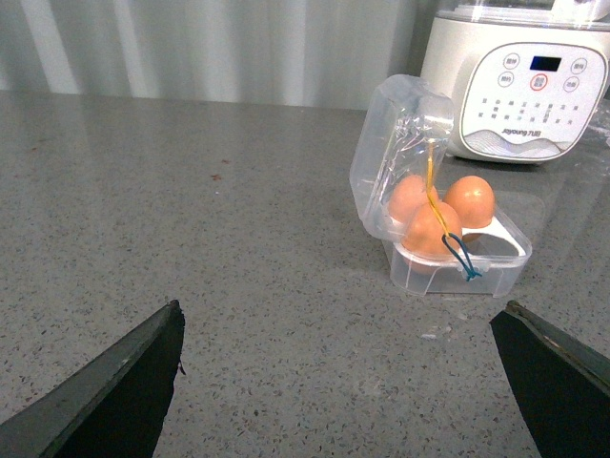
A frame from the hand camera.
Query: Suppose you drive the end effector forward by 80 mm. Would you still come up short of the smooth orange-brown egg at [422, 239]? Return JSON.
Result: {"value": true}
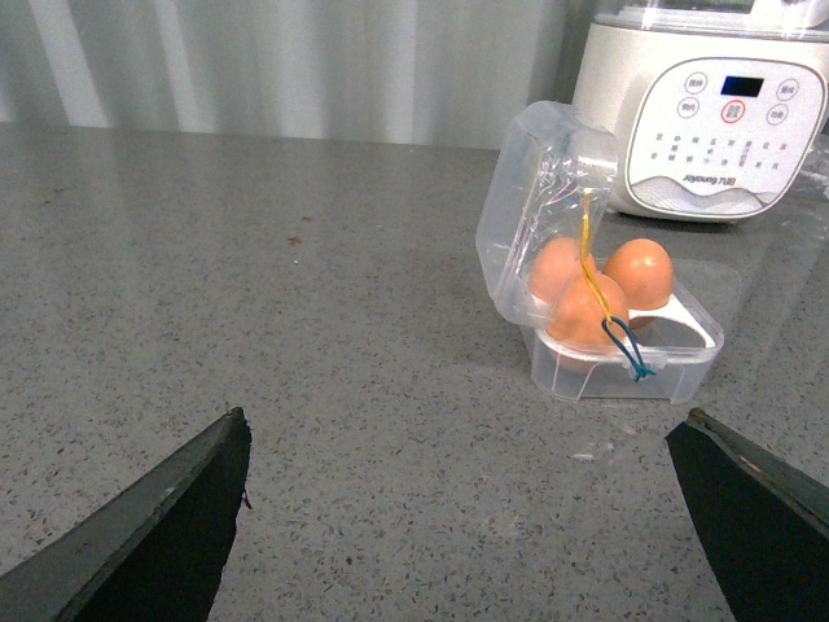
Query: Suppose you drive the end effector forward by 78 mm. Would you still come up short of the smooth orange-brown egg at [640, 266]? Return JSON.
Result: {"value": true}
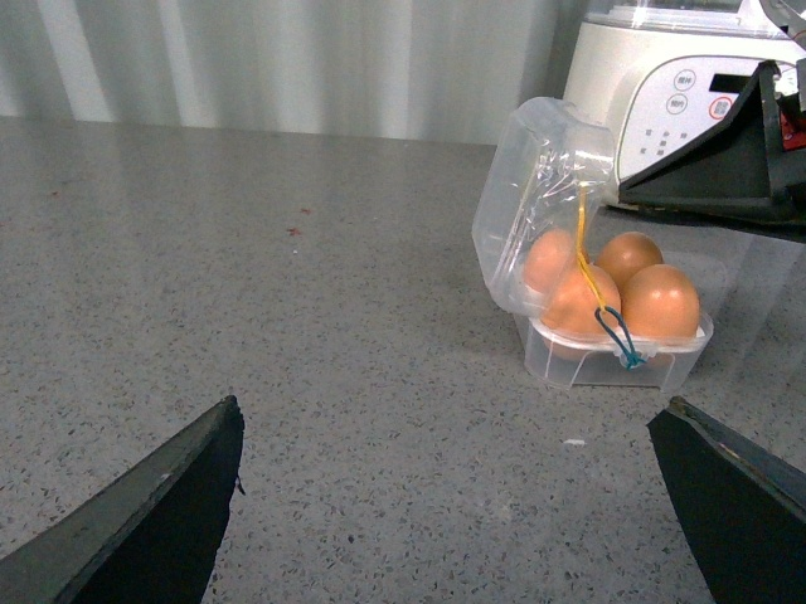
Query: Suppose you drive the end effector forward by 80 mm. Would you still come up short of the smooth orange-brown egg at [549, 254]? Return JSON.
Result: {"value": true}
